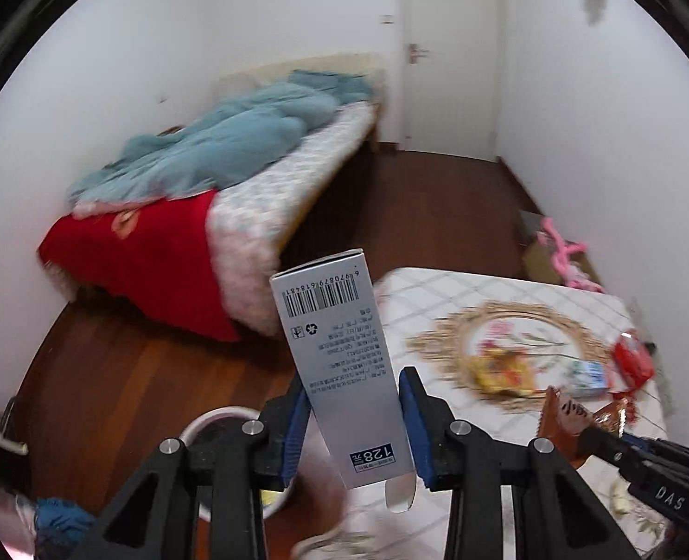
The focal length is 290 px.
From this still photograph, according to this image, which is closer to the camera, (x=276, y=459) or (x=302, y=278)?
(x=276, y=459)

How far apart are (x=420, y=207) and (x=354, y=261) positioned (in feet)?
5.20

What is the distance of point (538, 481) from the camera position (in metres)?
0.04

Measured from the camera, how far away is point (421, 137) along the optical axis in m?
2.28

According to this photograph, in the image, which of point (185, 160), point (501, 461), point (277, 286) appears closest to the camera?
point (501, 461)

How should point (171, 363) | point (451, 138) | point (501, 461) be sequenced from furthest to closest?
1. point (451, 138)
2. point (171, 363)
3. point (501, 461)

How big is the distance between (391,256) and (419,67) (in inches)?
70.99

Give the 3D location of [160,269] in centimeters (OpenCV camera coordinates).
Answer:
(-56.8, -4.0, 74.7)

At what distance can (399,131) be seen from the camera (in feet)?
7.48

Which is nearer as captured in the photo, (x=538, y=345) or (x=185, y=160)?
(x=538, y=345)

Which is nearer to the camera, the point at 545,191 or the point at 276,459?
the point at 276,459

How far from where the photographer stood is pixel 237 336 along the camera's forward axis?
0.86 meters

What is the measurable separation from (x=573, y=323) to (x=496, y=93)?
2347 mm

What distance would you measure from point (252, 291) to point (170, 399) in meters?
0.54

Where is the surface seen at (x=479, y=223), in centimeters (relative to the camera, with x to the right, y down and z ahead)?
(74.7, -32.6, 144.2)

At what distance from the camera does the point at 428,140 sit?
2281mm

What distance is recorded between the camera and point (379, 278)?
115.6cm

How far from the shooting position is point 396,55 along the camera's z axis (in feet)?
5.83

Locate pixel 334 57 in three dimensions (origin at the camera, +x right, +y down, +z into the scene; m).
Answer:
(-0.102, -1.841, 1.822)

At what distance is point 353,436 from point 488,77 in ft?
8.79

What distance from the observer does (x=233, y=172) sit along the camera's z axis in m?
0.76

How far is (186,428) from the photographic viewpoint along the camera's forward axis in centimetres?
71.5

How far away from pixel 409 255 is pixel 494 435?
1.01 m
